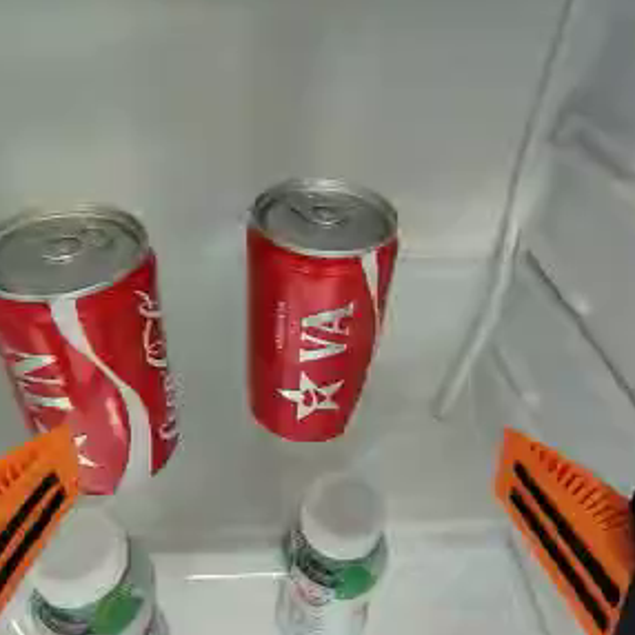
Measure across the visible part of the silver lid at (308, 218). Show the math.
Physical span ≈ 5.6 cm
Opposite edges: (249, 218), (396, 218)
Span in the image = 396 - 249 = 147 px
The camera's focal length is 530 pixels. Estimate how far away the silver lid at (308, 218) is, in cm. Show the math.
Distance from the camera = focal length * physical span / span in the image = 530 * 5.6 / 147 = 20.2 cm
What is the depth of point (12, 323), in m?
0.163
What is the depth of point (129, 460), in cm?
20.7
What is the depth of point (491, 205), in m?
0.373
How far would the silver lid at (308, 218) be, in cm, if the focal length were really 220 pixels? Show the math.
Distance from the camera = focal length * physical span / span in the image = 220 * 5.6 / 147 = 8.4 cm
